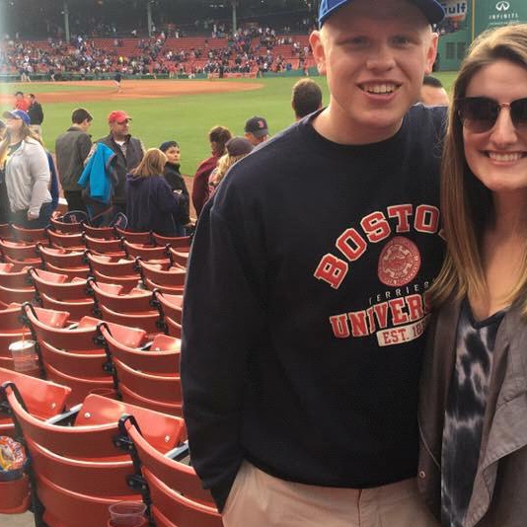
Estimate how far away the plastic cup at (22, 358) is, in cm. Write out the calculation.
Edges: (26, 339), (26, 375)
True size ≈ 20.7 cm
Size in pixels = 375 − 339 = 36 px
Focal length ≈ 680 px
Distance = focal length × true size ÷ size in pixels = 680 × 20.7 ÷ 36 = 391.0 cm
